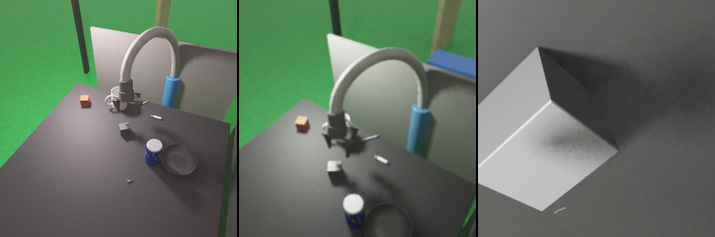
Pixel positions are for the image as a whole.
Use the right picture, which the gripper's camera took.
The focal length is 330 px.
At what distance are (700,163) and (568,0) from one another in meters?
0.157

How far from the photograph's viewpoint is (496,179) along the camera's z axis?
139mm

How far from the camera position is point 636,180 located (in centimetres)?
23.7

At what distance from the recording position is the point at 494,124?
0.465 ft

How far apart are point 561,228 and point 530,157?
0.133 meters

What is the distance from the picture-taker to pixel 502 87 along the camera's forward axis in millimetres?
156

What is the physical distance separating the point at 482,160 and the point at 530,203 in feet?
0.115

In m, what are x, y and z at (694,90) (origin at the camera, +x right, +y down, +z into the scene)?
(0.057, -0.017, 0.196)

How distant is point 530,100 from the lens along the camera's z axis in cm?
13.1

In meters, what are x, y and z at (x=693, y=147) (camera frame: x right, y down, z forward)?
(0.067, 0.020, 0.229)

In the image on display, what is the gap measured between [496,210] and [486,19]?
13.1 cm

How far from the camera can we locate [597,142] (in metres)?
0.140

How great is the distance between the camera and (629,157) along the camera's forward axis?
0.718 ft

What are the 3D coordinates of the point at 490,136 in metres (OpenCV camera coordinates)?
(-0.044, 0.008, 0.138)

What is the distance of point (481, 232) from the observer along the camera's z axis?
230 mm

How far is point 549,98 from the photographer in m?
0.122
